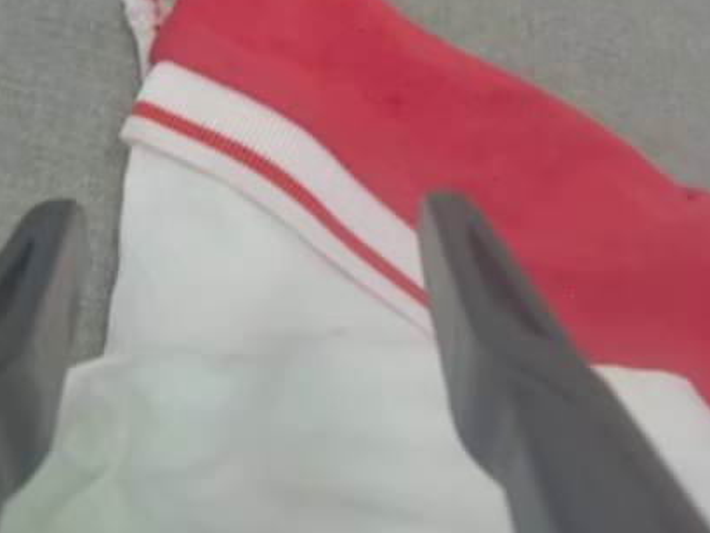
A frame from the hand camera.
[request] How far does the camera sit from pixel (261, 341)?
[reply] About 6.2 inches
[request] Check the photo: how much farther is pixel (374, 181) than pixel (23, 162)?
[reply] About 1.0 inches
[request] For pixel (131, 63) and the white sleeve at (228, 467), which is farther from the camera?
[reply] Pixel (131, 63)
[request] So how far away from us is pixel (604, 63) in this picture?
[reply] About 9.8 inches
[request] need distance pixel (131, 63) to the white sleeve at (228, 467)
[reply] About 3.5 inches
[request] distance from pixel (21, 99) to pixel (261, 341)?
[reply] About 2.7 inches
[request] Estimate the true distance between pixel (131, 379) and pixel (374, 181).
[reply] About 2.7 inches
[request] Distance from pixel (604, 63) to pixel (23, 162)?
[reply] About 6.6 inches
